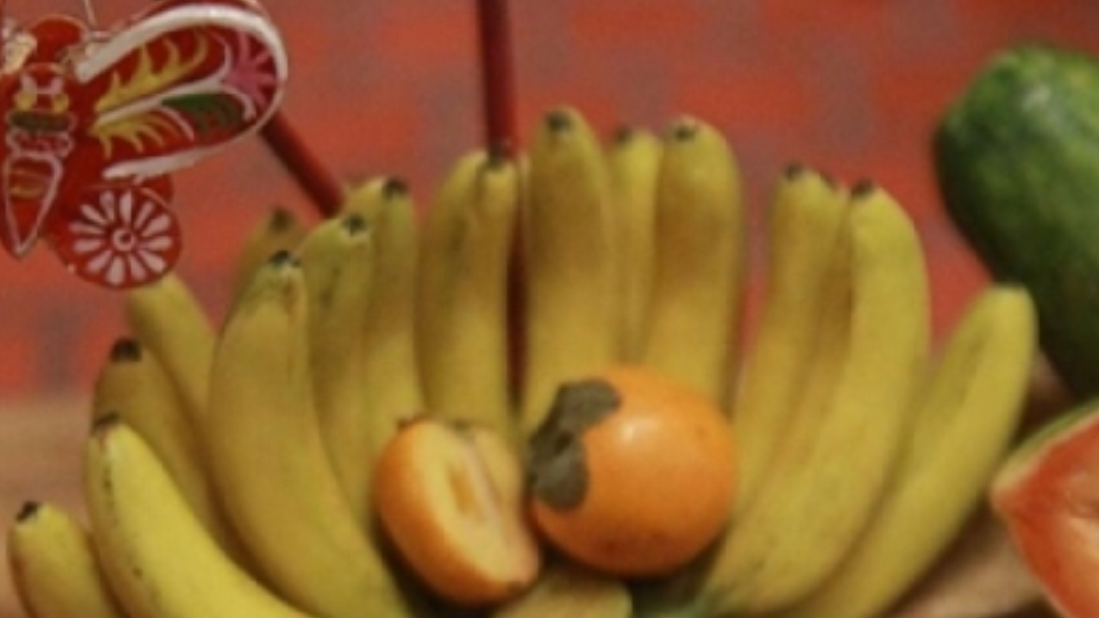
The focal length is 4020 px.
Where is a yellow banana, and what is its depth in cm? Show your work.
Position in the image: (832, 422)
Opposite edges: (764, 610), (912, 223)
Apparent size = √((912 - 764)² + (610 - 223)²) = 414 px
Actual size ≈ 2.4 cm
Depth = focal length × actual size / apparent size = 4020 × 2.4 / 414 = 23.3 cm
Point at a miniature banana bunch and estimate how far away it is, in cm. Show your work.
Position in the image: (496, 360)
Opposite edges: (9, 539), (1034, 334)
Apparent size = √((1034 - 9)² + (539 - 334)²) = 1045 px
Actual size ≈ 6.0 cm
Depth = focal length × actual size / apparent size = 4020 × 6.0 / 1045 = 23.1 cm
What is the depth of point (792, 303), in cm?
23.8
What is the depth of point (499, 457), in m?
0.232
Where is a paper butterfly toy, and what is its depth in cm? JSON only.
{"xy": [44, 103], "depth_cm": 21.5}
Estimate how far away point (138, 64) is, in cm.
21.4
